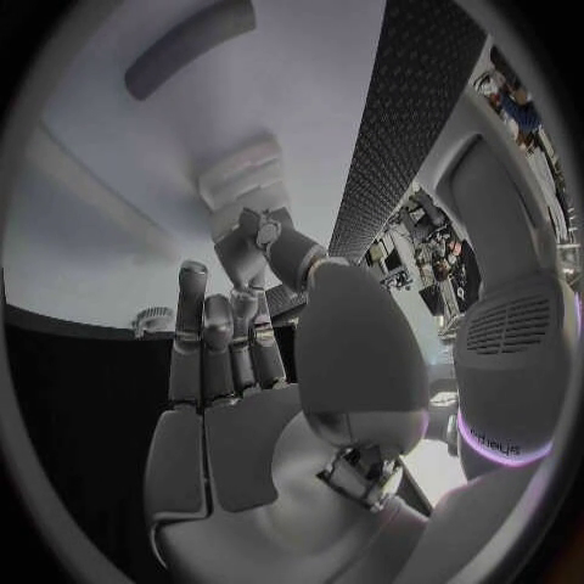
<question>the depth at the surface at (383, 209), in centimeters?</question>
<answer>About 24.3 centimeters.</answer>
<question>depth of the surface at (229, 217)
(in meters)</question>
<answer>About 0.120 meters.</answer>
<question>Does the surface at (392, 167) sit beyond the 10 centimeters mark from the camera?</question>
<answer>Yes.</answer>
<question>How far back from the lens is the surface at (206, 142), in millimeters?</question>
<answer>About 72 millimeters.</answer>
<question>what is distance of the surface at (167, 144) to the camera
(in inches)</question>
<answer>About 2.4 inches.</answer>
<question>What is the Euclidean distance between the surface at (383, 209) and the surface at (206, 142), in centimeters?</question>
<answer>About 27.6 centimeters.</answer>
